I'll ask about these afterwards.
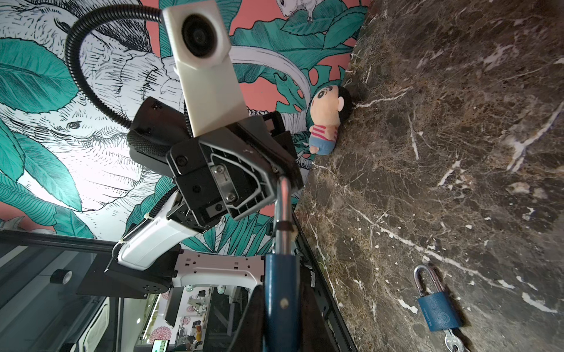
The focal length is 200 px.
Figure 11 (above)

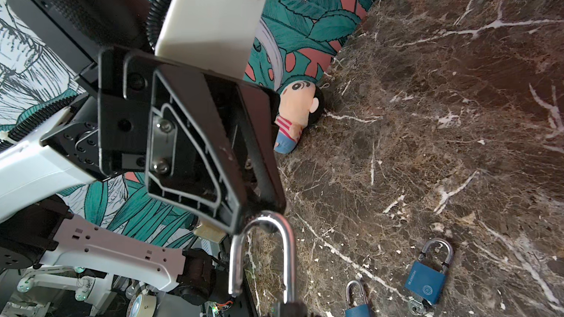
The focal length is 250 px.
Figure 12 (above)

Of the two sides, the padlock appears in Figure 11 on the right.
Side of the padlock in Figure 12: right.
